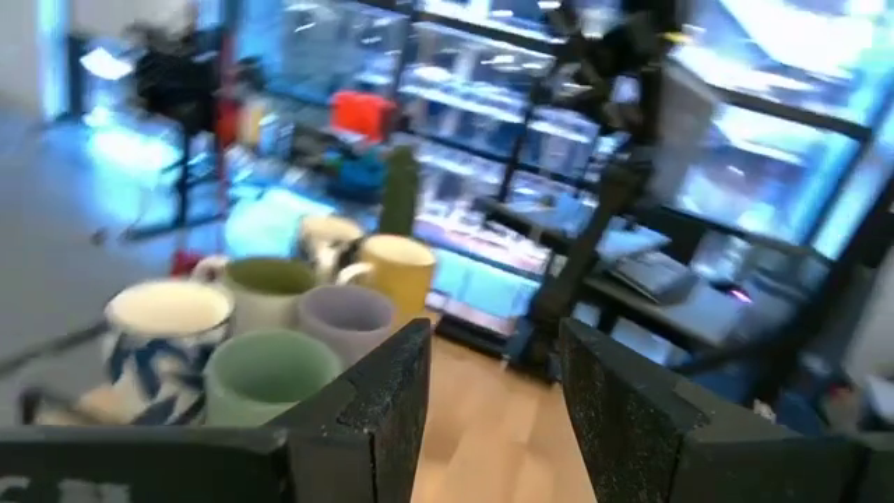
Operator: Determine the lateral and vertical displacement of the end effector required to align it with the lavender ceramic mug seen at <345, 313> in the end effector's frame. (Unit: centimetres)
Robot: 11.7cm to the left and 15.3cm down
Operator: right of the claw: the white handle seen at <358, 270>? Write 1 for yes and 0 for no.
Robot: 0
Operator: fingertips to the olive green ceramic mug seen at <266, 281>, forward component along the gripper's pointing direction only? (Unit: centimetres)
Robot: approximately 34.0cm
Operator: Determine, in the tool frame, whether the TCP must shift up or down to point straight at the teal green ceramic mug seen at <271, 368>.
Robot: down
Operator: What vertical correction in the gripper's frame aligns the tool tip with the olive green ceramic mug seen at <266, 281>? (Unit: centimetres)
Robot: 13.2cm down
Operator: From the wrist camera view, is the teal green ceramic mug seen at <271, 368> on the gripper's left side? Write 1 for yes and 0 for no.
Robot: 1
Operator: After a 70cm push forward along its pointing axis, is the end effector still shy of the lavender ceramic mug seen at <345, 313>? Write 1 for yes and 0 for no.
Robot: 0
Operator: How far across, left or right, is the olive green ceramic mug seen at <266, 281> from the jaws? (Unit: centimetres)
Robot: 20.6cm to the left
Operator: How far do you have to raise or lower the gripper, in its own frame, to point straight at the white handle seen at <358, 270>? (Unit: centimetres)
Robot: 13.6cm down
